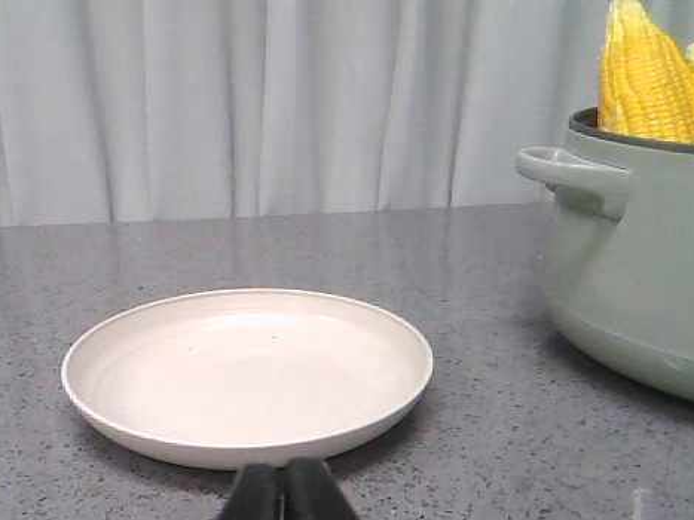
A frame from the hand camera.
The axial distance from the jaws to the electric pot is 0.244 m.
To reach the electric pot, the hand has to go right.
